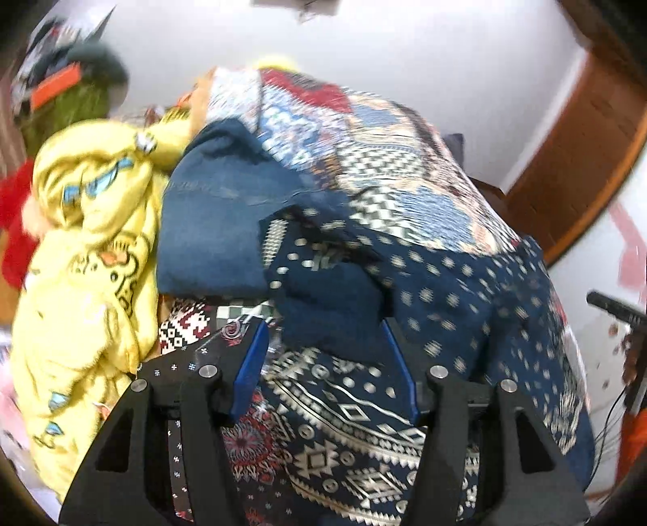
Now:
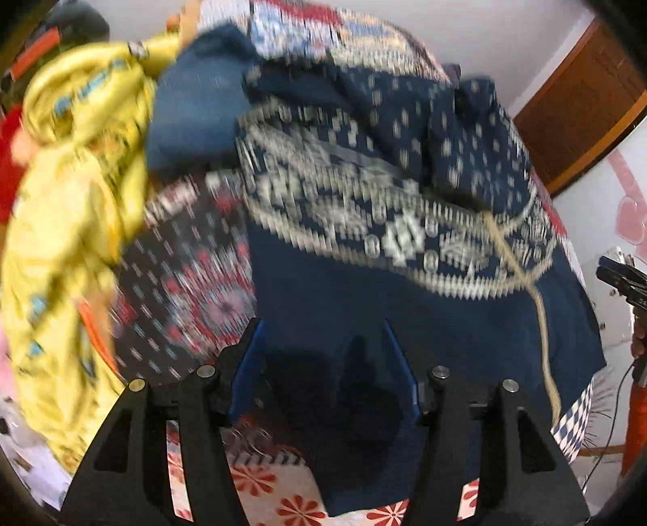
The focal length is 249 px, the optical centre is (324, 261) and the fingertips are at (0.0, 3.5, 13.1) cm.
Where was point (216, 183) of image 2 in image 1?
[227, 317]
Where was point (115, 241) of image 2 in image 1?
[130, 356]
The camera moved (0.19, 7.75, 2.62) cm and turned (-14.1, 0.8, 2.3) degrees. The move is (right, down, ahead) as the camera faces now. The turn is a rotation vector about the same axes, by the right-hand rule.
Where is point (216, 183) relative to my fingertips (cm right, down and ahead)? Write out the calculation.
Same point in image 1: (227, 317)
Lens distortion: too large to triangulate
Estimated depth ≈ 22.1 cm
Right of the camera ≈ -10.6 cm
Down from the camera ≈ -7.7 cm
Offset = (right, down, depth) - fingertips = (-10.6, -7.7, 22.1) - (0.0, 3.5, 13.1) = (-10.6, -11.2, 9.0) cm
Would the fingertips close on that exact spot? no
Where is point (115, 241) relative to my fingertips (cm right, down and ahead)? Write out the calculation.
Same point in image 1: (130, 356)
Lens distortion: too large to triangulate
Estimated depth ≈ 16.9 cm
Right of the camera ≈ -19.3 cm
Down from the camera ≈ -1.8 cm
Offset = (right, down, depth) - fingertips = (-19.3, -1.8, 16.9) - (0.0, 3.5, 13.1) = (-19.3, -5.3, 3.8) cm
Would the fingertips close on that exact spot? no
